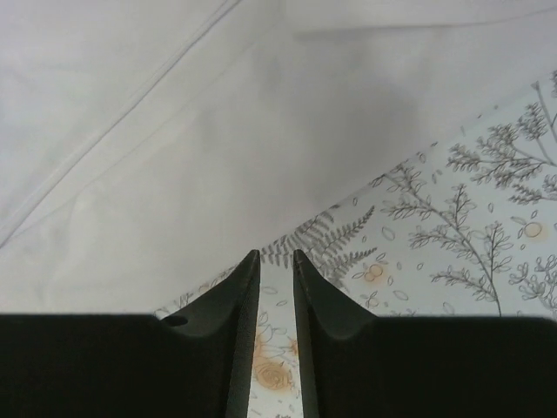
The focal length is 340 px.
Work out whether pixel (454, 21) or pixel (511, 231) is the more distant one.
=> Pixel (511, 231)
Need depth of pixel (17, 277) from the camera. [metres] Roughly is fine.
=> ~0.29 m
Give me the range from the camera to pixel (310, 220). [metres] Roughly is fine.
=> ~0.22 m
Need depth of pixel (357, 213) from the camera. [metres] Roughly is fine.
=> ~0.21 m
